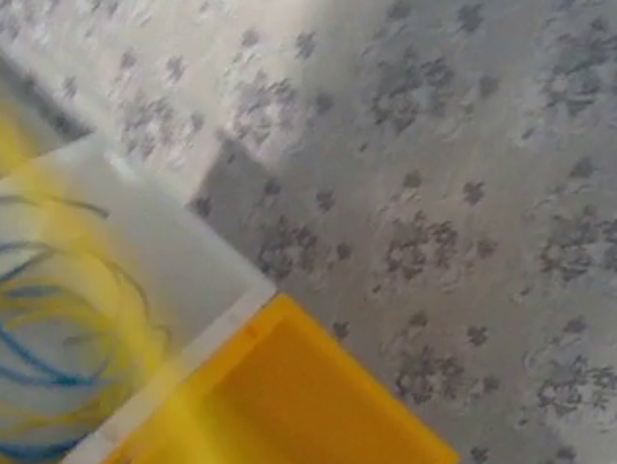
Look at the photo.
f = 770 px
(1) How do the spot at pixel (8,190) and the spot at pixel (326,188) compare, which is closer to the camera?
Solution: The spot at pixel (8,190)
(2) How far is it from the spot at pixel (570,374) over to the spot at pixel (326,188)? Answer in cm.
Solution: 17.1 cm
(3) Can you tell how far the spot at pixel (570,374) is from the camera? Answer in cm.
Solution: 42.0 cm
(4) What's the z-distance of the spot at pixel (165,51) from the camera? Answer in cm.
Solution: 45.2 cm
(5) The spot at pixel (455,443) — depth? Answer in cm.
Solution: 47.5 cm
